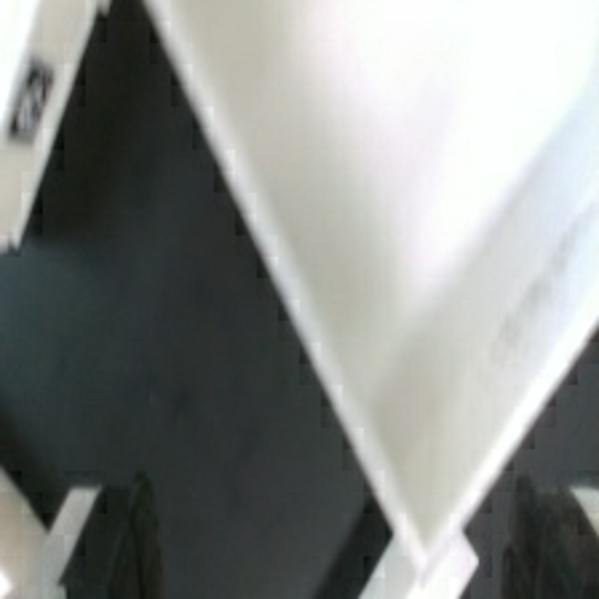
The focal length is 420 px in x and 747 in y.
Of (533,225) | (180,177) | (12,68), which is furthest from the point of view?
(180,177)

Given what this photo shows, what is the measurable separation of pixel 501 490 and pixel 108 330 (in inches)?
8.65

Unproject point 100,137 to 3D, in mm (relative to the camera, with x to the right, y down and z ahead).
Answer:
(-99, -43, 207)

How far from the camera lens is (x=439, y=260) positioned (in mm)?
129

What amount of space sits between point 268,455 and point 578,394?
175 mm

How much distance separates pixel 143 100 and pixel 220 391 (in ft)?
0.298

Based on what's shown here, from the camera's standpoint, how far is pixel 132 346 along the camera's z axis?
21.8 centimetres

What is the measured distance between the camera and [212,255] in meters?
0.216

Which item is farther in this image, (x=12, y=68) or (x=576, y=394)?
(x=576, y=394)

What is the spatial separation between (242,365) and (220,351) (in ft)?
0.039

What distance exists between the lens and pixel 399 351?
5.14 inches

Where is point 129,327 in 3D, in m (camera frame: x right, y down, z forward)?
(-0.089, 0.009, 0.217)

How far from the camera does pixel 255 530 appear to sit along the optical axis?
0.232 m

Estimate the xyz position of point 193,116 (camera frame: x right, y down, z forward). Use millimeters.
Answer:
(-54, -50, 209)

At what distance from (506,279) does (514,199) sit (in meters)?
0.014

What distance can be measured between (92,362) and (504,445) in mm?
194

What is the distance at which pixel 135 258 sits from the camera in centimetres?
21.4

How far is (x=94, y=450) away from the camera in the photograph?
0.221 meters

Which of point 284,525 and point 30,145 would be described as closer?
point 30,145

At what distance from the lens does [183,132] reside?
210 mm

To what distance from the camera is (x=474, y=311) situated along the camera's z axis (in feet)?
0.423

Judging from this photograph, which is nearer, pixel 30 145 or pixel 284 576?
pixel 30 145

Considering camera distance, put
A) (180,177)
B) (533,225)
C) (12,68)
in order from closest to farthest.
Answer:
1. (533,225)
2. (12,68)
3. (180,177)
